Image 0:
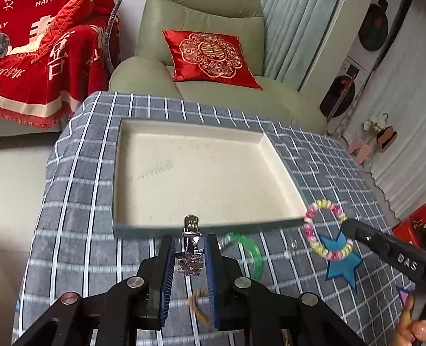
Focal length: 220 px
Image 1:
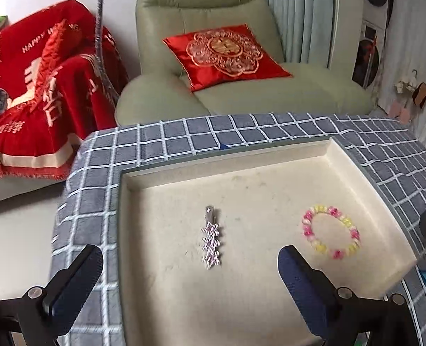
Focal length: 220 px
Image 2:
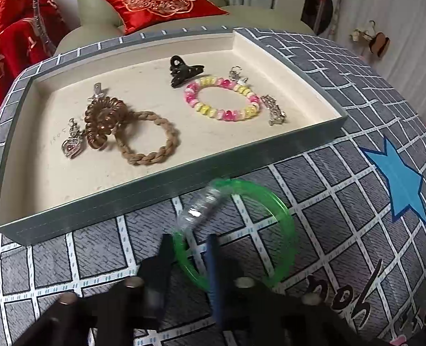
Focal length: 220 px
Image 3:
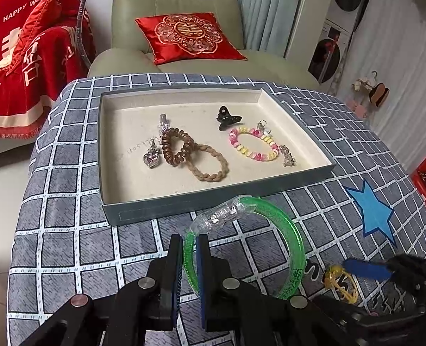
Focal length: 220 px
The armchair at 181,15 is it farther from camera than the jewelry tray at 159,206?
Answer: yes
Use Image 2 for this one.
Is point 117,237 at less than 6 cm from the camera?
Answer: no
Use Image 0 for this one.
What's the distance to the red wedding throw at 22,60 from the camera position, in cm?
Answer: 62.3 cm
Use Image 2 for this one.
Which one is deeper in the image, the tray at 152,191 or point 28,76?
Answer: point 28,76
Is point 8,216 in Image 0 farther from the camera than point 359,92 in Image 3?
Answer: no
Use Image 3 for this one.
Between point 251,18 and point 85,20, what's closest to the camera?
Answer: point 85,20
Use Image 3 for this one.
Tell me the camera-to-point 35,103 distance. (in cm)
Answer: 58.0 cm
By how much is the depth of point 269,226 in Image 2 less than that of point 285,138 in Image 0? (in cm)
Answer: 39.7 cm
